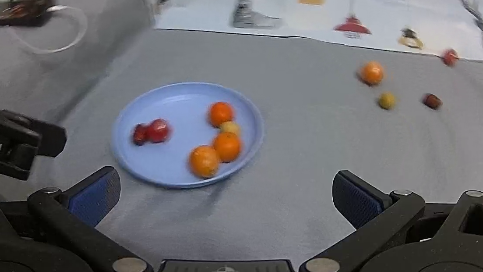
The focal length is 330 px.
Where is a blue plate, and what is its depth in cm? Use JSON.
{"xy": [151, 107], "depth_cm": 48.7}
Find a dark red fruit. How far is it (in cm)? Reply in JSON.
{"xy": [432, 101], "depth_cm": 46.8}
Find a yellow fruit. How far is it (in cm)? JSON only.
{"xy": [386, 101], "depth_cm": 47.5}
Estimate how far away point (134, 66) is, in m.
0.611
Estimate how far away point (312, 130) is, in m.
0.453
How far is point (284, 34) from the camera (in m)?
0.688
